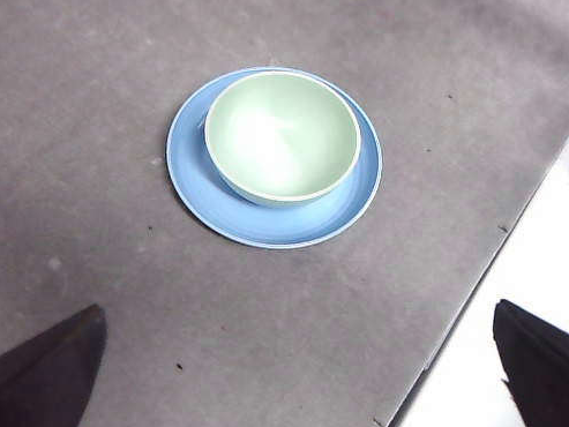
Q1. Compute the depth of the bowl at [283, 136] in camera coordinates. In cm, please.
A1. 51.0

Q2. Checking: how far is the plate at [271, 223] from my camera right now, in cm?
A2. 47.1

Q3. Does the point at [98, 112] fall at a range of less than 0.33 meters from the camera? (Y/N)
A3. N

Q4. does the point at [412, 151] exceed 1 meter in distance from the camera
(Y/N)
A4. N

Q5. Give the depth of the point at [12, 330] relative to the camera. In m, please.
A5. 0.419

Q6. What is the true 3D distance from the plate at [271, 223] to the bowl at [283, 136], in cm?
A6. 9.3

